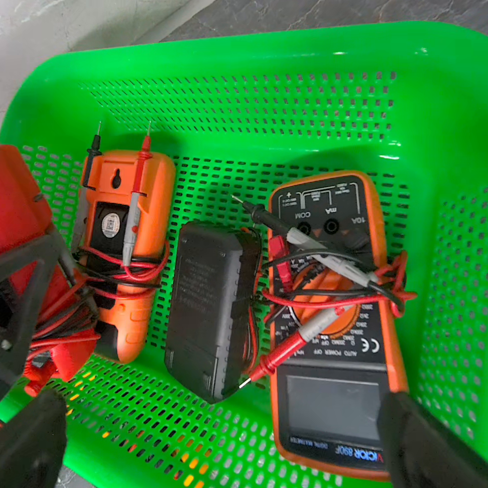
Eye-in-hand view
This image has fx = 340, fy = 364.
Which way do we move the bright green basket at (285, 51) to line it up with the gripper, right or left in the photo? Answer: left
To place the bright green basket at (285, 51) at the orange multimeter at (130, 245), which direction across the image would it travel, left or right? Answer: left
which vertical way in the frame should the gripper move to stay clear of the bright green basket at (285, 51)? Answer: down
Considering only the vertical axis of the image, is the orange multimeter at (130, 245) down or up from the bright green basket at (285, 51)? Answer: down
